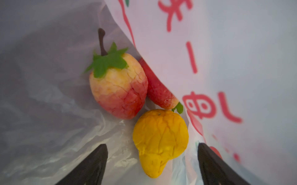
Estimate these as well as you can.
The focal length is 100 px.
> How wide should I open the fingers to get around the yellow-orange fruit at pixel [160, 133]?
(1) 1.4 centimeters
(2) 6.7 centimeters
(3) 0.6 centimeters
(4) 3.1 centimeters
(2)
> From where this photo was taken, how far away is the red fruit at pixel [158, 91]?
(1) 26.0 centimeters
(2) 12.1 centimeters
(2)
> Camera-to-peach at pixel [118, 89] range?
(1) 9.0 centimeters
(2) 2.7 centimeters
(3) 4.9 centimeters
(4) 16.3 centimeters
(1)
